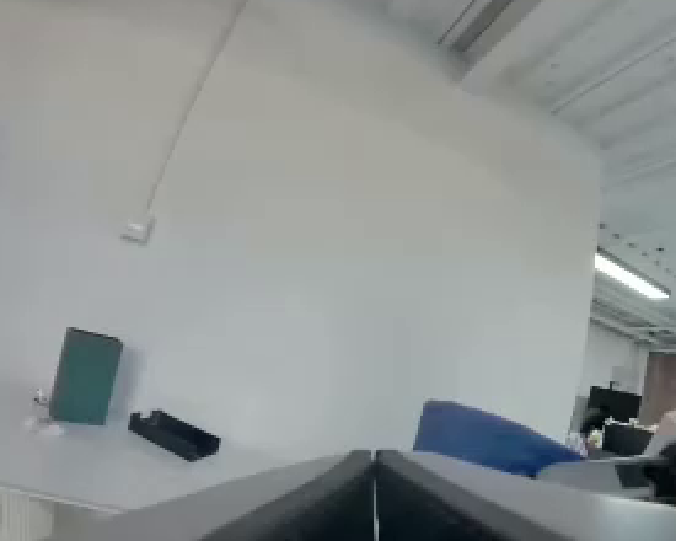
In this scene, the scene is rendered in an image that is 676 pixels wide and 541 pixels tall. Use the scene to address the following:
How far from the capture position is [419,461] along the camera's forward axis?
9.7 cm

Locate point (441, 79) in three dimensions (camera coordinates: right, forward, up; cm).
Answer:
(45.0, 150.8, 85.3)

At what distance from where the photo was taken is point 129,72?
1.160 metres

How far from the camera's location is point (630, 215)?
2.293 metres

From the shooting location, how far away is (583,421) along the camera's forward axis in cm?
394.4

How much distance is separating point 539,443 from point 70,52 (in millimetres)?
1703

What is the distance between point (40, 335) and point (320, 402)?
93.1 centimetres

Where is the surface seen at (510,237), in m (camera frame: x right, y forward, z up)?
(0.741, 1.501, 0.145)

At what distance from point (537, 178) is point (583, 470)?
171.5cm

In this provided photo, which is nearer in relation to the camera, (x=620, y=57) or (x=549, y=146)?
(x=620, y=57)

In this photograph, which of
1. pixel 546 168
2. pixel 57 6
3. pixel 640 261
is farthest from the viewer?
pixel 640 261

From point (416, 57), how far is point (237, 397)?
1541mm

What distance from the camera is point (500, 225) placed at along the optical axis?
1.493 metres

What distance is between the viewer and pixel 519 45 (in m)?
1.215

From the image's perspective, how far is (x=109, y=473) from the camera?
67.6cm

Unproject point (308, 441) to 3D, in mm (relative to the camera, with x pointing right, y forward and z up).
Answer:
(-104, 1182, -574)

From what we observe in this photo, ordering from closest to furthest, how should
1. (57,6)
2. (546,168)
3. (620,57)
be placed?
(57,6)
(620,57)
(546,168)

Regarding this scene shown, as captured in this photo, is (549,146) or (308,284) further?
(549,146)

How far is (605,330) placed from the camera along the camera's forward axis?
4.481 meters

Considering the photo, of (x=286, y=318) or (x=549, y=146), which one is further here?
(x=549, y=146)

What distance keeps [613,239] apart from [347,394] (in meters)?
2.832

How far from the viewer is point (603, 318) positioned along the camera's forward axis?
165.61 inches

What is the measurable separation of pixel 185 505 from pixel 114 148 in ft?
4.436
